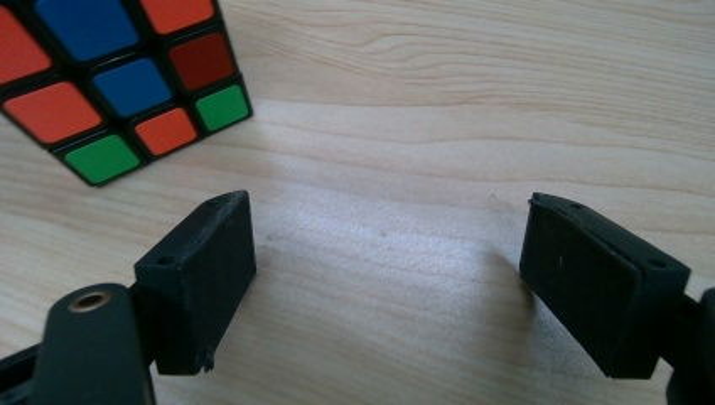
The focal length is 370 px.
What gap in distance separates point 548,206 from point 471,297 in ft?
0.112

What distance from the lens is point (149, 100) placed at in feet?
0.327

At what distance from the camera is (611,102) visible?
0.449 feet

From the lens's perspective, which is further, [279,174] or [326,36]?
[326,36]

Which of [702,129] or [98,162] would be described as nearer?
[98,162]

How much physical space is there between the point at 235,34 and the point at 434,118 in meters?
0.088

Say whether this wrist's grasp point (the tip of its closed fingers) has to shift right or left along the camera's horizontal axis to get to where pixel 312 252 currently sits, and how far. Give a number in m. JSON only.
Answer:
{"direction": "left", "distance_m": 0.021}

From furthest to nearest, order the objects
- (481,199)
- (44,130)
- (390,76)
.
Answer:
1. (390,76)
2. (481,199)
3. (44,130)

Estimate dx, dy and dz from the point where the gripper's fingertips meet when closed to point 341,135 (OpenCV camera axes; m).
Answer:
(-0.014, -0.029, 0.013)

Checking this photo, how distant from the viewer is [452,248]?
10.7 cm

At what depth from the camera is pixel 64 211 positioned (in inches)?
4.32

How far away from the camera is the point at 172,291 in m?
0.060

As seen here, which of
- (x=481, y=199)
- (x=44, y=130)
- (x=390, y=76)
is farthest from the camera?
(x=390, y=76)

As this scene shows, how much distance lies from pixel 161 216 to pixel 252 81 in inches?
2.34

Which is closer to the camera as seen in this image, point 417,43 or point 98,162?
point 98,162

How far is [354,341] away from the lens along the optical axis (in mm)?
95

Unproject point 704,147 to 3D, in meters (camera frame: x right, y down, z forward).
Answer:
(0.122, -0.019, 0.128)

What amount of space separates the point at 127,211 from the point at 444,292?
0.317 ft

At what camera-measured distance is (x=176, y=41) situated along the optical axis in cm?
9.2

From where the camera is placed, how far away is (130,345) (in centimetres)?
4.9

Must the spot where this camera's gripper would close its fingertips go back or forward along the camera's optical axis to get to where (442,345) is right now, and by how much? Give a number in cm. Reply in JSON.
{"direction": "back", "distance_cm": 1.7}

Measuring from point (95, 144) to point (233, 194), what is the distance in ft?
0.158

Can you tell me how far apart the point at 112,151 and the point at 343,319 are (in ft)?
0.267

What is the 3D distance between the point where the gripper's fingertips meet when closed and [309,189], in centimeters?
2.6

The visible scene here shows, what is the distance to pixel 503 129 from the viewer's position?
12.9cm

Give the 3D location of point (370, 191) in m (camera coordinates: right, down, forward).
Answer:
(0.004, -0.003, 0.116)

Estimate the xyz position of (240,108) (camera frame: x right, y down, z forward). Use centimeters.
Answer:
(-3.8, -3.1, 12.1)
